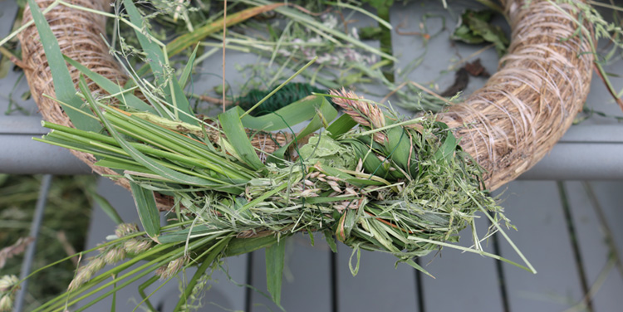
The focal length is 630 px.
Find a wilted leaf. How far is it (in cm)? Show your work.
Location: (480, 30)
Edges: (458, 21), (508, 43)
Size in pixels = sqrt((508 - 458)**2 + (43 - 21)**2) = 55 px
Real size ~ 3.8 cm
Distance = focal length * real size / size in pixels = 630 * 3.8 / 55 = 43.5 cm
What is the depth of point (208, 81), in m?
0.41
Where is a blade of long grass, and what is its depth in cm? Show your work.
Location: (135, 152)
Edges: (79, 85), (200, 185)
Size in pixels = sqrt((200 - 79)**2 + (185 - 85)**2) = 157 px
Real size ~ 7.3 cm
Distance = focal length * real size / size in pixels = 630 * 7.3 / 157 = 29.3 cm
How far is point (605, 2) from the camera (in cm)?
45.6
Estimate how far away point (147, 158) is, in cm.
29.3
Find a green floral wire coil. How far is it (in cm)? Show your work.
Location: (276, 98)
Edges: (235, 104), (325, 89)
Size in pixels = sqrt((325 - 235)**2 + (104 - 89)**2) = 91 px
Real size ~ 5.7 cm
Distance = focal length * real size / size in pixels = 630 * 5.7 / 91 = 39.5 cm
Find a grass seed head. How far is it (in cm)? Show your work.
Location: (361, 111)
Edges: (331, 90), (385, 135)
Size in pixels = sqrt((385 - 331)**2 + (135 - 90)**2) = 70 px
Real size ~ 3.3 cm
Distance = focal length * real size / size in pixels = 630 * 3.3 / 70 = 29.7 cm
